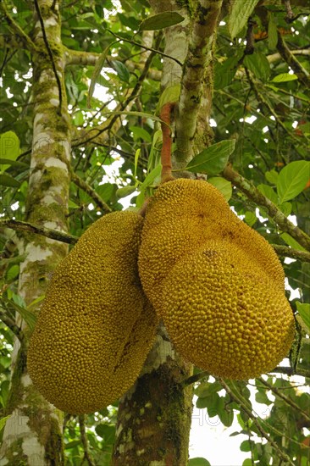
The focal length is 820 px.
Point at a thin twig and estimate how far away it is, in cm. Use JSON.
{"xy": [145, 47], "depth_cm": 157.6}
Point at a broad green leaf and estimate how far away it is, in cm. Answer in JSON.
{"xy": [97, 72], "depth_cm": 162.3}
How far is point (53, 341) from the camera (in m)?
1.49
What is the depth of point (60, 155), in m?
2.20
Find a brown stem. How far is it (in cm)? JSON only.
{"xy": [166, 141], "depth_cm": 164.7}
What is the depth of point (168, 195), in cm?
154.2
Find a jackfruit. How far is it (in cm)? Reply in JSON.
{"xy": [93, 320], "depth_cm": 150.7}
